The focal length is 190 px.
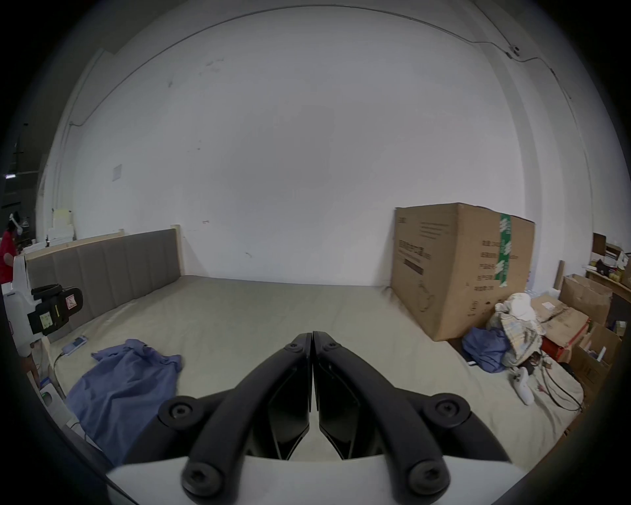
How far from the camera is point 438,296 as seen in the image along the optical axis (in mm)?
578

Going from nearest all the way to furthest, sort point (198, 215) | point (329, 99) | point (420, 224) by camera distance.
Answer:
point (420, 224), point (329, 99), point (198, 215)

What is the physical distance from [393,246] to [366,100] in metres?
0.996

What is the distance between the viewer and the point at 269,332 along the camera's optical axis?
2.089ft

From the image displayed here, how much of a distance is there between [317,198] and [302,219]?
154mm

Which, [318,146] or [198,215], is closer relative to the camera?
[318,146]

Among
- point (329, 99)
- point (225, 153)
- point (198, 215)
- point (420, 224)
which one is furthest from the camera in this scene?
point (198, 215)

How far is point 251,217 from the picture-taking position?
113.5 cm

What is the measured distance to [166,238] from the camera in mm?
1028

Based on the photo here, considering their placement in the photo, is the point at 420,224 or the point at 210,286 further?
the point at 210,286

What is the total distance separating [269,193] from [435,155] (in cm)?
114.3

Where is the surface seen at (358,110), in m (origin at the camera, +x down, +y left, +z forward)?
(-0.924, -0.276, 0.960)

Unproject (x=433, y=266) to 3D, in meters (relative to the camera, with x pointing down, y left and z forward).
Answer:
(0.052, -0.458, 0.636)

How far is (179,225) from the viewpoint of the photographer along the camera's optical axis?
1.167 meters

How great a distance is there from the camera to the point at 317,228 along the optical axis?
1126 mm

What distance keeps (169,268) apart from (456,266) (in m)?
1.596

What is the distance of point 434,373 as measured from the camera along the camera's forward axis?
0.399 metres

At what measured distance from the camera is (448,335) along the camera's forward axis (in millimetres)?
546

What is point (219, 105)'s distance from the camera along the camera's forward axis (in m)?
0.982

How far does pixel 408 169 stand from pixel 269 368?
1267mm

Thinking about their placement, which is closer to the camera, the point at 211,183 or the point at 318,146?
the point at 318,146

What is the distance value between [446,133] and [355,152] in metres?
0.734

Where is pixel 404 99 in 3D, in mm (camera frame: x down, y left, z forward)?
(-1066, -619, 910)
